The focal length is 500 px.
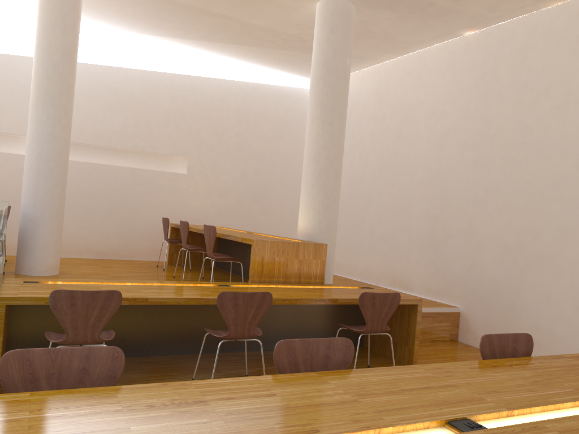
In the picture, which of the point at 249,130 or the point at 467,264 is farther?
the point at 249,130

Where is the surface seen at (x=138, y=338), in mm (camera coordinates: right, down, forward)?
(-1193, 960, 3969)

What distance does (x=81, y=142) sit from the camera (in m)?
7.15

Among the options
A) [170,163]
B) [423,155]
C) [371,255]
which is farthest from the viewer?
[170,163]

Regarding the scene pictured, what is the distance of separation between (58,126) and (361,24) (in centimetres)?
358

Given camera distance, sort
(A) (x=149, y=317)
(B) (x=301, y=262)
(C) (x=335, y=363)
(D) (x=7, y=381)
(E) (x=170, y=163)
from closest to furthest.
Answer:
(D) (x=7, y=381), (C) (x=335, y=363), (A) (x=149, y=317), (B) (x=301, y=262), (E) (x=170, y=163)

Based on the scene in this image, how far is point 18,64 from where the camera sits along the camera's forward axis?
6767 millimetres

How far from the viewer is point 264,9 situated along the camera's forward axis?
18.9 ft

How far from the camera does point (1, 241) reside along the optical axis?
3555 millimetres

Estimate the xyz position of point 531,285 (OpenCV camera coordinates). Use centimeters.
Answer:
(231, 65, 479)

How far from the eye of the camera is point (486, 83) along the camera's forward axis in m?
5.47

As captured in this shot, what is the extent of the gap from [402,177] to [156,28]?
3.86m

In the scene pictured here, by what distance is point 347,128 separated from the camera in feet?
26.0

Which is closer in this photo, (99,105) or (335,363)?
(335,363)

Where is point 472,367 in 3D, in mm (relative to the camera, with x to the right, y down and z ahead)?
(819, 670, 2238)

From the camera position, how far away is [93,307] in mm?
2856

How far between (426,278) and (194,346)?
10.2 feet

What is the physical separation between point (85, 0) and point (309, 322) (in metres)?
4.70

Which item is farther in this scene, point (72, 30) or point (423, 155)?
point (423, 155)

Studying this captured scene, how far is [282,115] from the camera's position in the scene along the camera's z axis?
8.55 meters

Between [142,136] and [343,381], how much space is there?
6.41m

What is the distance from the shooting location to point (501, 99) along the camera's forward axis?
5279 millimetres

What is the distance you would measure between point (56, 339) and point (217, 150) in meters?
5.45
